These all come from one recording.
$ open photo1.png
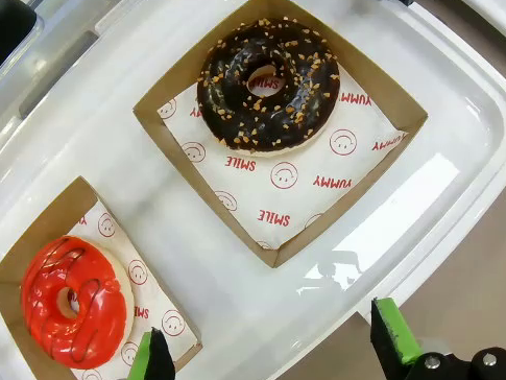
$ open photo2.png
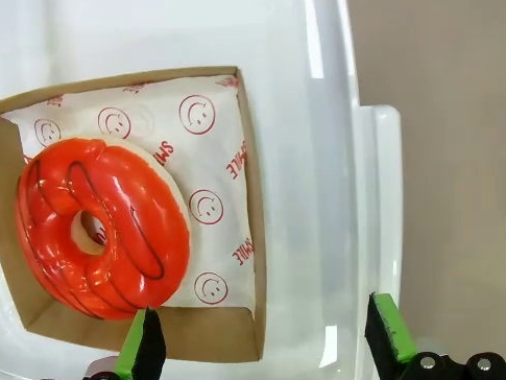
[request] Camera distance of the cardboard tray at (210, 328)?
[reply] 0.183 metres
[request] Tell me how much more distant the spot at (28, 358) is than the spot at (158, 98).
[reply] 0.065 metres
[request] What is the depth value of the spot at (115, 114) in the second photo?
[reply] 0.173 metres
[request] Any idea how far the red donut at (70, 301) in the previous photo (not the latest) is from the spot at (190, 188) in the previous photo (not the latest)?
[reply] 0.120 metres
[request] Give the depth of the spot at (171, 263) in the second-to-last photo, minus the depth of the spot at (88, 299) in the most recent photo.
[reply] 0.089 metres
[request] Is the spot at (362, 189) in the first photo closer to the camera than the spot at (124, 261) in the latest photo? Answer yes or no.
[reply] No
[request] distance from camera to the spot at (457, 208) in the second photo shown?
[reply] 0.171 metres
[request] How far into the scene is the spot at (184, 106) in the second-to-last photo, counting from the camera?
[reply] 0.266 metres
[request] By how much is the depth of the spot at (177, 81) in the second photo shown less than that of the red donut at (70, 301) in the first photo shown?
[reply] 0.089 metres
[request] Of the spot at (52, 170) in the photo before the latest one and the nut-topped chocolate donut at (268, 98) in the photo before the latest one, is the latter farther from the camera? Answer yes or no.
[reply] No
